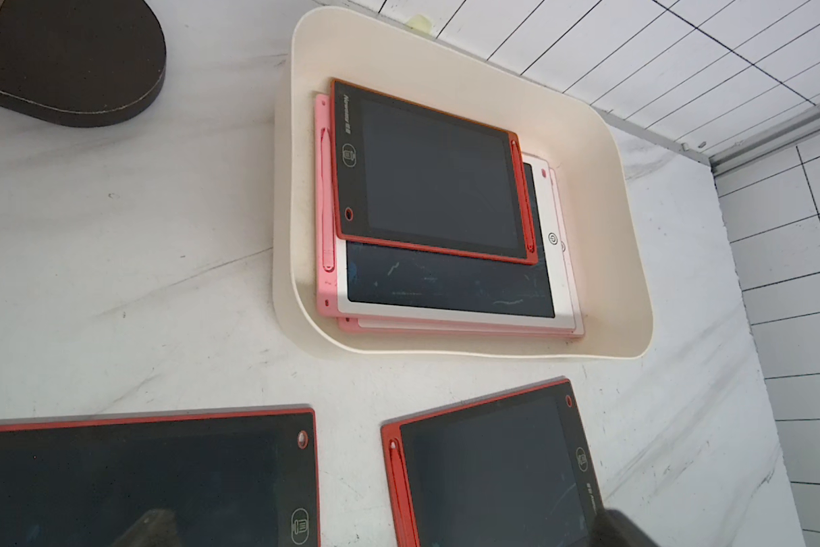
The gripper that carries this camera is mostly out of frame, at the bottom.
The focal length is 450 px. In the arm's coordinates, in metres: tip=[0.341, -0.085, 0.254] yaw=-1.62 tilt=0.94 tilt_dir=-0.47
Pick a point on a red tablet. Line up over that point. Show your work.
Red tablet: pixel (497, 500)
Spot straight below the gripper: (191, 479)
Gap right in the image: about 0.246 m
Gap up in the image: about -0.020 m
Image right, in the arm's axes = (cos(yaw), sin(yaw)) = (cos(-1.62), sin(-1.62)) = (-0.049, -0.999)
Image up, in the arm's axes = (-sin(yaw), cos(yaw)) = (0.999, -0.049)
Move = gap right * image right + gap up * image up = 0.246 * (-0.049, -0.999) + (-0.020) * (0.999, -0.049) = (-0.032, -0.245) m
New position = tip + move = (0.341, -0.085) + (-0.032, -0.245) = (0.309, -0.330) m
Distance to move = sqrt((-0.032)^2 + (-0.245)^2) = 0.247 m
Lined up to begin with (within 0.02 m)? 0.247 >= 0.02, so no
